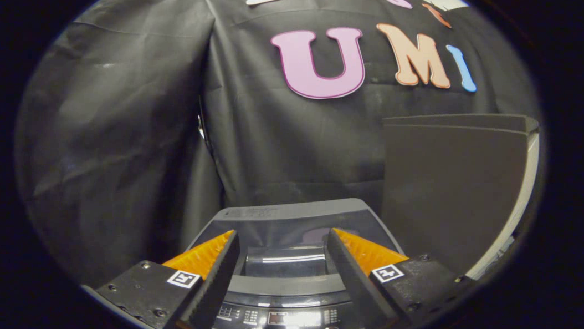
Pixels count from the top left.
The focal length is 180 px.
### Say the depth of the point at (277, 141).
That's 51.7cm.

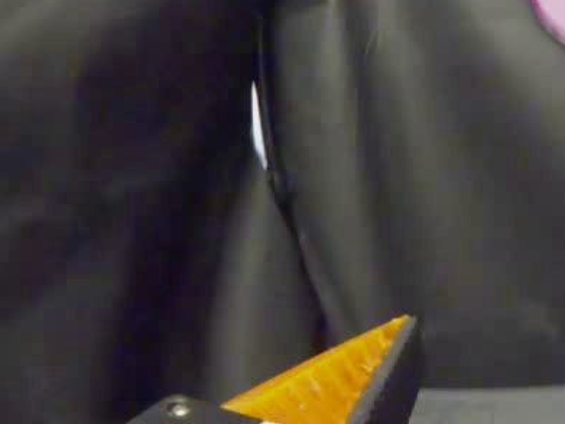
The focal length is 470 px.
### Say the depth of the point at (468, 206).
That's 38.6cm.

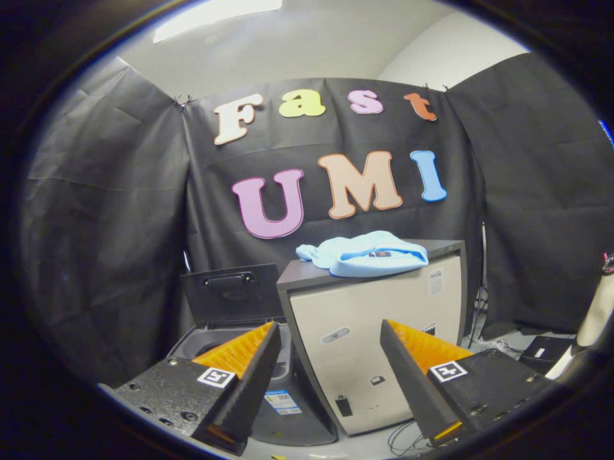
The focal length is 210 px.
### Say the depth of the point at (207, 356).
That's 8.4cm.

